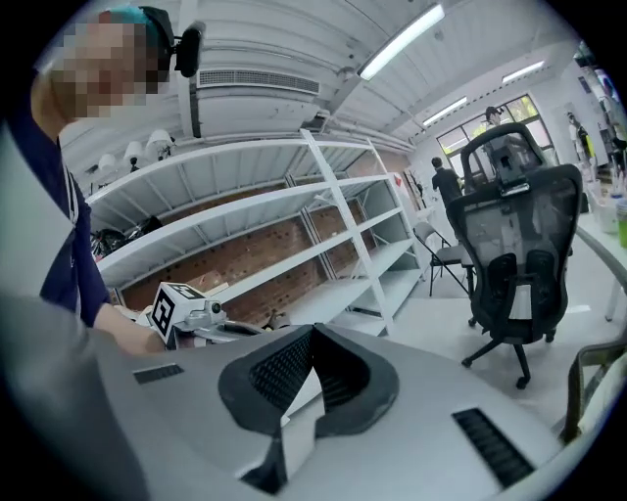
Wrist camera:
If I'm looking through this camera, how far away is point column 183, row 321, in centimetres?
15.3cm
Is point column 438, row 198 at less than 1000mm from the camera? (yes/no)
no
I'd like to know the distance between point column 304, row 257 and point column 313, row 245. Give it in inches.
29.1in
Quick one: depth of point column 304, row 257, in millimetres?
883mm
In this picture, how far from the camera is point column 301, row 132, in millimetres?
1044mm
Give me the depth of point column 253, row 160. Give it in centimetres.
100.8cm
